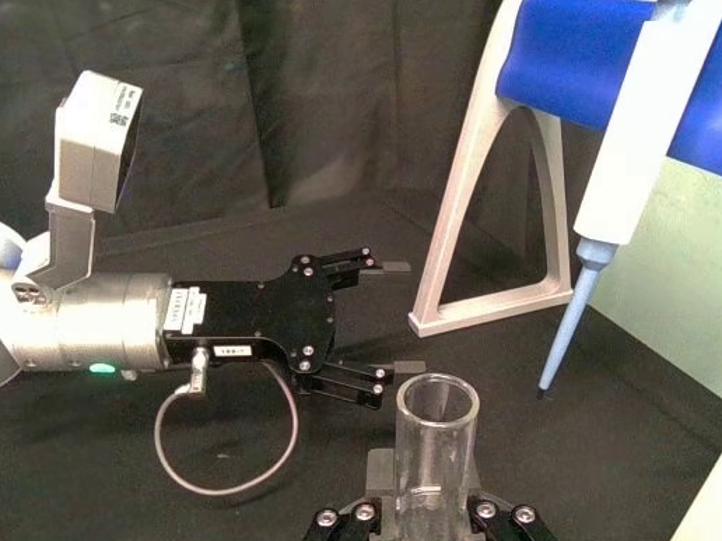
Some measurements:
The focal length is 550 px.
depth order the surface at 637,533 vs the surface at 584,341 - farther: The surface at 584,341.
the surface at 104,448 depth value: 38.9 cm.
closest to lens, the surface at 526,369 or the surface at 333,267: The surface at 333,267.
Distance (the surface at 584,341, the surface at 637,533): 18.6 cm.
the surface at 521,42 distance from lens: 37.8 cm.
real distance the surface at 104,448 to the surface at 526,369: 32.8 cm.
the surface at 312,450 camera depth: 37.9 cm.
